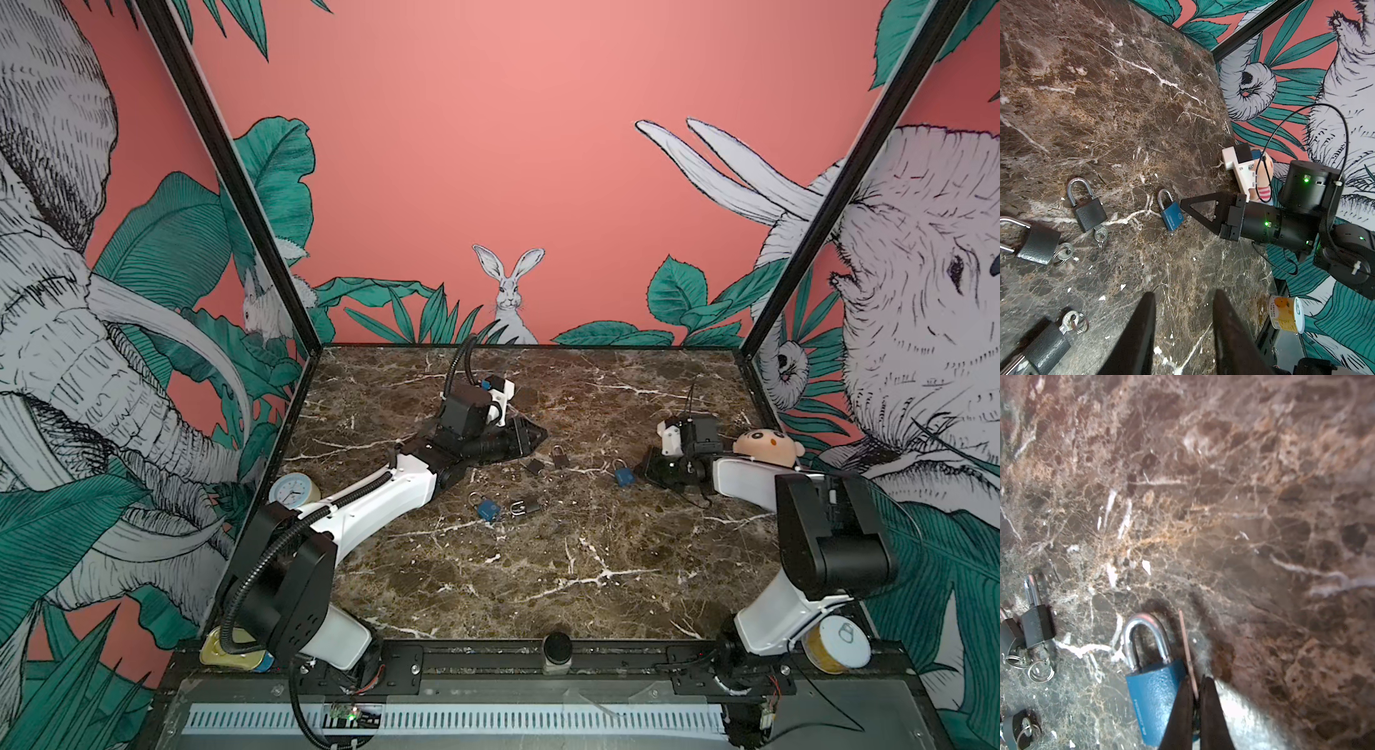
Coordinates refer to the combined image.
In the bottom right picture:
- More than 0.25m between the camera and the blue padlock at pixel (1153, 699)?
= No.
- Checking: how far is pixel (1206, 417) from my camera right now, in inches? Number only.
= 4.0
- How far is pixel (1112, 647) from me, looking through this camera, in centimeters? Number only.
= 14.2
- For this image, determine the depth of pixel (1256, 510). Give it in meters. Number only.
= 0.089
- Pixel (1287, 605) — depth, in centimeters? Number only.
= 8.3
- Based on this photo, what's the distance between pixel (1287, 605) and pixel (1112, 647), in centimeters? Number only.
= 11.5
